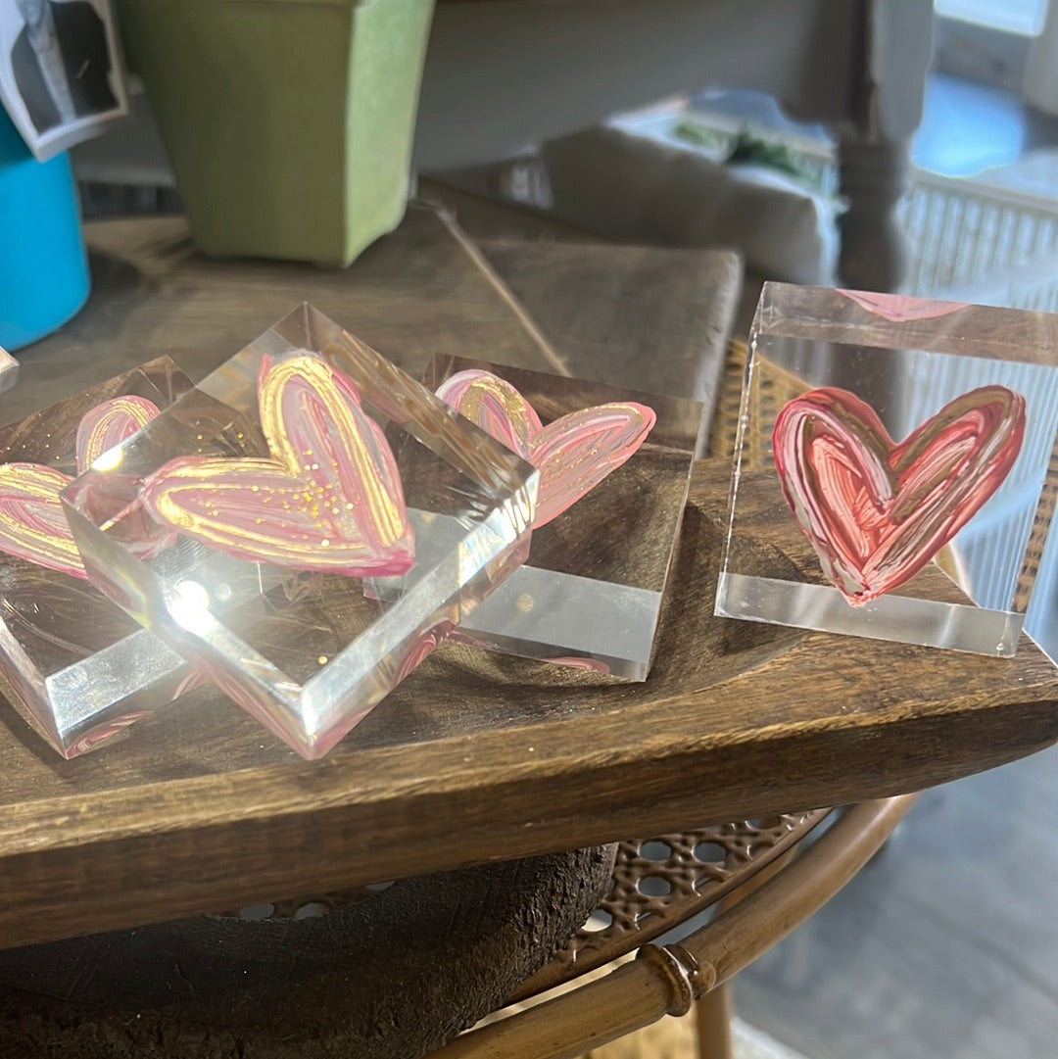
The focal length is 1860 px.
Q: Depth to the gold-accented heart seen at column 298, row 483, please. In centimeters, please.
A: 54.2 cm
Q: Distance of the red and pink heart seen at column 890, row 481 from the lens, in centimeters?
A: 57.2 cm
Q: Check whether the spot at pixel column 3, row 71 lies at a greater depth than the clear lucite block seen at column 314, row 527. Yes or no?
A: Yes
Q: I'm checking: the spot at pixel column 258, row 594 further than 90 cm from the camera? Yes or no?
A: No
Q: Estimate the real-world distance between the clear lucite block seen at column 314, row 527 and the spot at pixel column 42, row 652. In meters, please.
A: 0.085 m
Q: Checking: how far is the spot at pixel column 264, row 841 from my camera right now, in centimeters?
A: 49.9 cm
